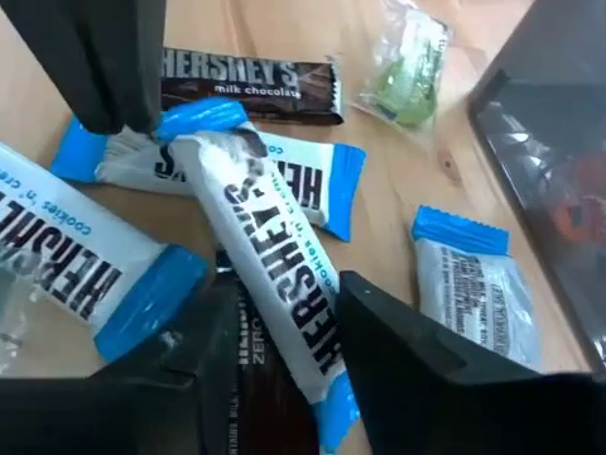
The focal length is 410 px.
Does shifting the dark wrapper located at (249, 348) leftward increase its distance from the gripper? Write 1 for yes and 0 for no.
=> 1
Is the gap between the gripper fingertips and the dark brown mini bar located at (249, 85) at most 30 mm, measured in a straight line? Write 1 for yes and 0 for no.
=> 0
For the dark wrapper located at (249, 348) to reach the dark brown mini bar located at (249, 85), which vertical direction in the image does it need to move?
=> up
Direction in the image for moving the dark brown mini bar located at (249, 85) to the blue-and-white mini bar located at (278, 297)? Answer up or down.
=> down
